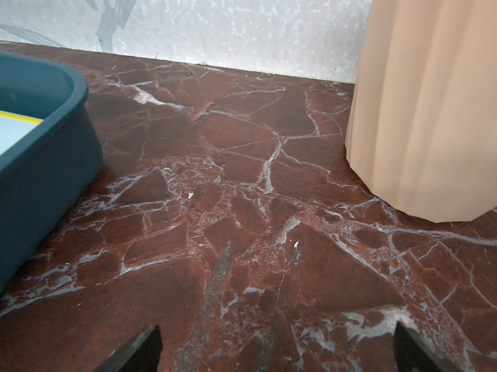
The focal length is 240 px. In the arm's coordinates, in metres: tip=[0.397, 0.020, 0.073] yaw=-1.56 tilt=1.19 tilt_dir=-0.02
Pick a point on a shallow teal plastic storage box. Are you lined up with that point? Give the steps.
Shallow teal plastic storage box: pixel (5, 209)
Spot straight below the gripper: (267, 367)
Offset right in the image ≈ -0.152 m
Offset up in the image ≈ 0.059 m
Image right, in the arm's axes = (cos(yaw), sin(yaw)) = (cos(-1.56), sin(-1.56)) = (0.011, -1.000)
Image up, in the arm's axes = (-sin(yaw), cos(yaw)) = (1.000, 0.011)
Move = offset right × image right + offset up × image up = -0.152 × (0.011, -1.000) + 0.059 × (1.000, 0.011) = (0.057, 0.153) m
Goal = tip + move = (0.397, 0.020) + (0.057, 0.153) = (0.454, 0.173) m
Distance to move = √(0.057² + 0.153²) = 0.163 m
Lined up (within 0.02 m)? 0.163 ≥ 0.02, so no
